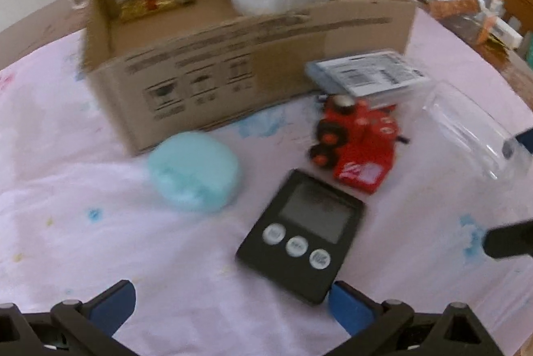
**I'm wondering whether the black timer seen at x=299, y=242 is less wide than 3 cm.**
no

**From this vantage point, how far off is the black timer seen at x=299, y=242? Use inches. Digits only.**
6.1

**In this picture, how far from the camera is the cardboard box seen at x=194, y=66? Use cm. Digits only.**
15.8

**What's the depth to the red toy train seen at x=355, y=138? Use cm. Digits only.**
14.4

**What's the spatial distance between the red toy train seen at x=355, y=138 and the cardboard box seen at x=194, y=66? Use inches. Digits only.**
3.9

